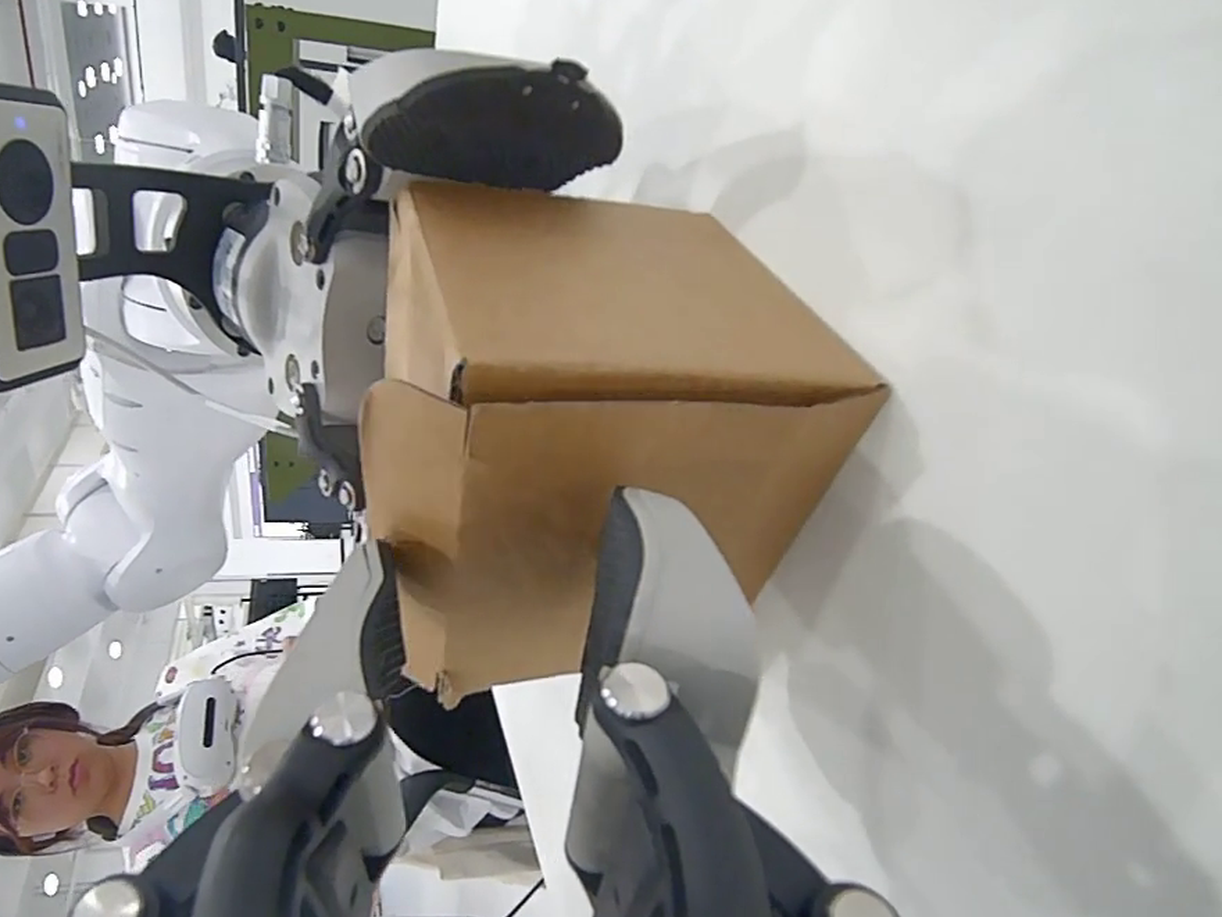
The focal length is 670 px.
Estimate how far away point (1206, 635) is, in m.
0.074
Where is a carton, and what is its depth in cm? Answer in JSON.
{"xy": [617, 298], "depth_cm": 12.8}
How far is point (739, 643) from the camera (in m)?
0.089
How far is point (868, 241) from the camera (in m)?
0.124
